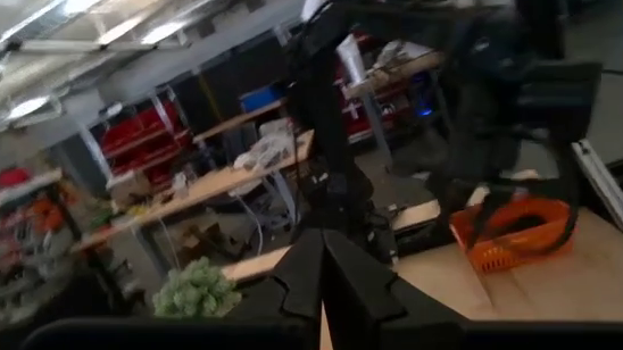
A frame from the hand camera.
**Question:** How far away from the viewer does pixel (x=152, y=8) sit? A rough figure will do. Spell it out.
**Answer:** Four hundred sixteen centimetres.

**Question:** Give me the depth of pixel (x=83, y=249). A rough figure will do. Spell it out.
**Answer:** Two hundred fifty-six centimetres.

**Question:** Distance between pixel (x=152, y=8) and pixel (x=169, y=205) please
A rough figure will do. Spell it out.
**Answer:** Two hundred eighty-eight centimetres.

